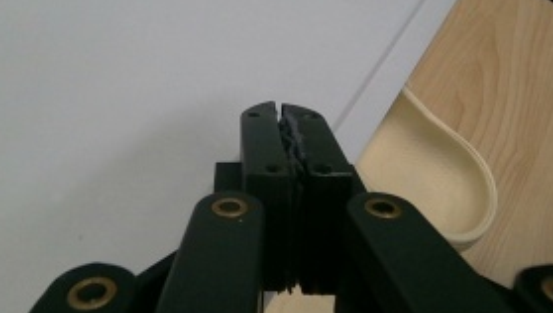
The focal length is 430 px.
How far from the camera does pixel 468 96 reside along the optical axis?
0.388m

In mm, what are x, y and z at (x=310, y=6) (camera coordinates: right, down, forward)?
(11, -48, 137)

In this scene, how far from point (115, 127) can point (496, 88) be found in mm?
386

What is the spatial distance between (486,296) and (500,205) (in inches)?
13.04

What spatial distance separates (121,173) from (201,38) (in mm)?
46

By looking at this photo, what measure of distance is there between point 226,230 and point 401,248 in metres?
0.026

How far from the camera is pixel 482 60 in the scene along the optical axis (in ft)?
1.352

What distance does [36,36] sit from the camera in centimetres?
10.5

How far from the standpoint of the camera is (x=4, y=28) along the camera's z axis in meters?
0.102

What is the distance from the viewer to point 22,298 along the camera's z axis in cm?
8.5

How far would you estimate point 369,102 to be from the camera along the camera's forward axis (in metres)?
0.128

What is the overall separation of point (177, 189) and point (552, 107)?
1.376 feet

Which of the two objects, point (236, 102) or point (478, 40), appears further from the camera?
point (478, 40)

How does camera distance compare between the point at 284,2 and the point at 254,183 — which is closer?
the point at 254,183

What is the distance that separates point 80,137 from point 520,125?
39.2 centimetres

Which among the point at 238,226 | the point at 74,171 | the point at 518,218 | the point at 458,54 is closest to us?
the point at 238,226

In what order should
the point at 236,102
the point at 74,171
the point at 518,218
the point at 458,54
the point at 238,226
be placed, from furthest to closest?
the point at 458,54, the point at 518,218, the point at 236,102, the point at 74,171, the point at 238,226

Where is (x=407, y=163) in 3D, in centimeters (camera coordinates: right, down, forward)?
(9.8, 0.5, 33.7)

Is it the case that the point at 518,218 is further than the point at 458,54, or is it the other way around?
the point at 458,54

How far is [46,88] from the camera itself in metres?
0.101

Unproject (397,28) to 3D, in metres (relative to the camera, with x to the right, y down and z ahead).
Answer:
(0.039, -0.042, 0.144)

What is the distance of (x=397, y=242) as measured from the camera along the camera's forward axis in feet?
0.216

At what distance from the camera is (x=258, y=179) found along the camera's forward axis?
0.077m
